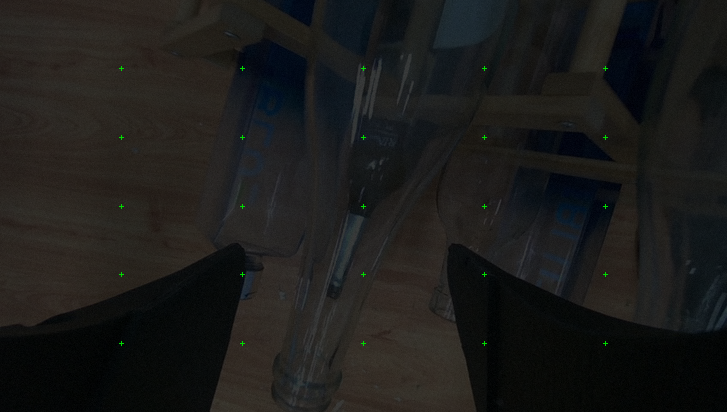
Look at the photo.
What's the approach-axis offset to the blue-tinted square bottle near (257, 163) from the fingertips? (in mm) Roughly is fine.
81 mm
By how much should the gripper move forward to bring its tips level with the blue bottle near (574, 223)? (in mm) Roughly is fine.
114 mm
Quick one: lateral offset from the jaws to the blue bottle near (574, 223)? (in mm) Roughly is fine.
right 194 mm
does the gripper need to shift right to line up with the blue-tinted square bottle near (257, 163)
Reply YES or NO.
NO
